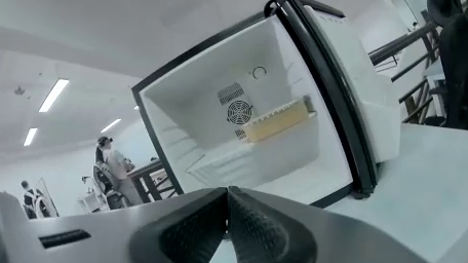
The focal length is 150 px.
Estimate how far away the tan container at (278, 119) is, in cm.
32.6
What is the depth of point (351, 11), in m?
2.935
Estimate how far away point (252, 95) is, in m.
0.499
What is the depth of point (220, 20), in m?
2.991
